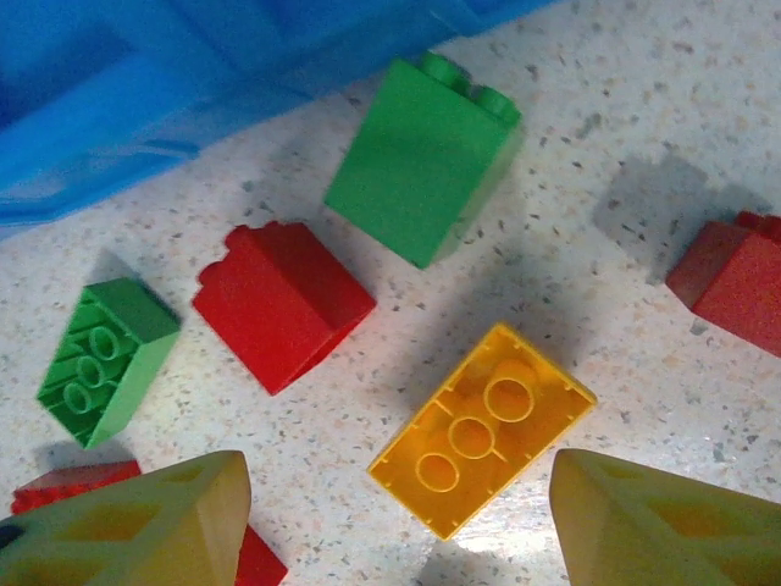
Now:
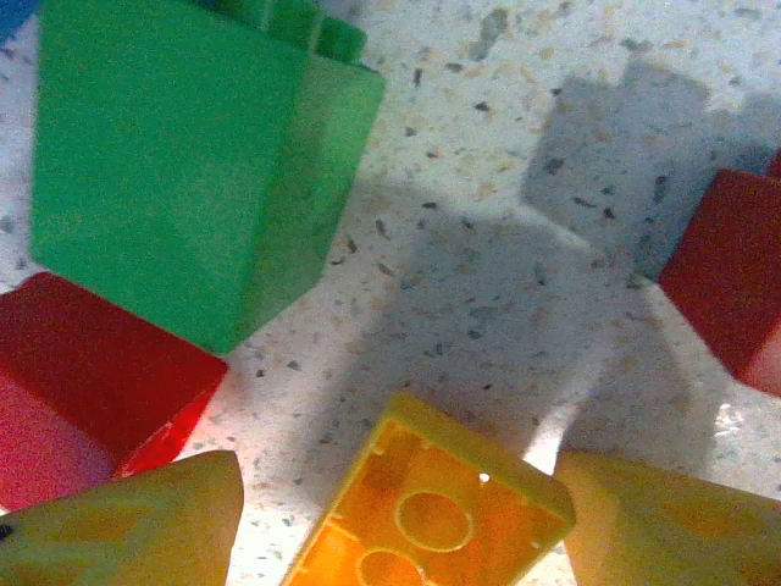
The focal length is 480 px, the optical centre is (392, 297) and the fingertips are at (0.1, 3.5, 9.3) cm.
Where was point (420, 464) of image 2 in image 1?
[506, 365]
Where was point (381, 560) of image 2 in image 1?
[466, 428]
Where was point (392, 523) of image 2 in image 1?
[480, 400]
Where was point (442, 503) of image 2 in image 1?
[516, 388]
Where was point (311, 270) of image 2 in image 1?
[451, 244]
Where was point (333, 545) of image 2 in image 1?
[431, 418]
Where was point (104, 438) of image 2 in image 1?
[325, 317]
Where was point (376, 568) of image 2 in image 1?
[461, 433]
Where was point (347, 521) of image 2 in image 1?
[446, 402]
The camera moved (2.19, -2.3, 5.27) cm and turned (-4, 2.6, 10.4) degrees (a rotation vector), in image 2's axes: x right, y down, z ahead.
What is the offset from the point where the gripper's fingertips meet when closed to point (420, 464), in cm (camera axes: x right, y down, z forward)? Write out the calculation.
Same point in image 1: (506, 365)
Lens distortion: small
With the camera's turn undone = (506, 365) rotated by (4, -2.6, -10.4) degrees = (490, 311)
Disparity in y = 311 - 464 = -153 px
Pixels from centre = 311 - 297 = 14 px
Depth = (focal length * move down - pixels from centre * move ahead) / disparity = (480 * (-2.3) - 14 * 5.27) / (-153) = (-1104 - 73.78) / (-153) = -1177.78 / (-153) = 7.7 cm
Right of the camera = (x - centre x) * depth / focal length = (420 - 392) * 7.7 / 480 = 0.4 cm
Down from the camera = (y - centre y) * depth / focal length = (464 - 297) * 7.7 / 480 = 2.7 cm
Offset = (right, down, depth) - fingertips = (0.4, 2.7, 7.7) - (0.1, 3.5, 9.3) = (0.3, -0.8, -1.6) cm
If I closed now, would that point be between the fingertips? maybe
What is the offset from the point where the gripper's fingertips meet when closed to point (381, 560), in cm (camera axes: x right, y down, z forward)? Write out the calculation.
Same point in image 1: (466, 428)
Lens distortion: small
With the camera's turn undone = (466, 428) rotated by (4, -2.6, -10.4) degrees = (462, 379)
Disparity in y = 379 - 560 = -181 px
Pixels from centre = 379 - 297 = 82 px
Depth = (focal length * move down - pixels from centre * move ahead) / disparity = (480 * (-2.3) - 82 * 5.27) / (-181) = (-1104 - 432.14) / (-181) = -1536.14 / (-181) = 8.5 cm
Right of the camera = (x - centre x) * depth / focal length = (381 - 392) * 8.5 / 480 = -0.2 cm
Down from the camera = (y - centre y) * depth / focal length = (560 - 297) * 8.5 / 480 = 4.7 cm
Offset = (right, down, depth) - fingertips = (-0.2, 4.7, 8.5) - (0.1, 3.5, 9.3) = (-0.3, 1.2, -0.8) cm
If I closed now, would that point be between the fingertips? yes
